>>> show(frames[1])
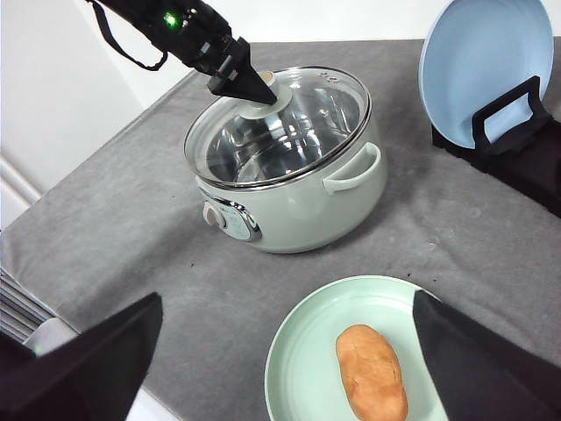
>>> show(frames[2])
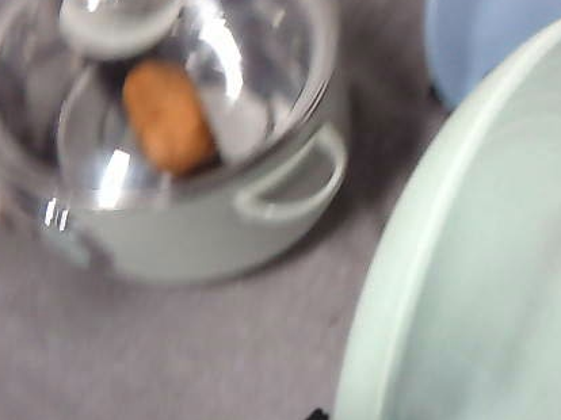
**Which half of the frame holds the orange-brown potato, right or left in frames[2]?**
left

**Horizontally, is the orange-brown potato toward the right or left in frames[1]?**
right

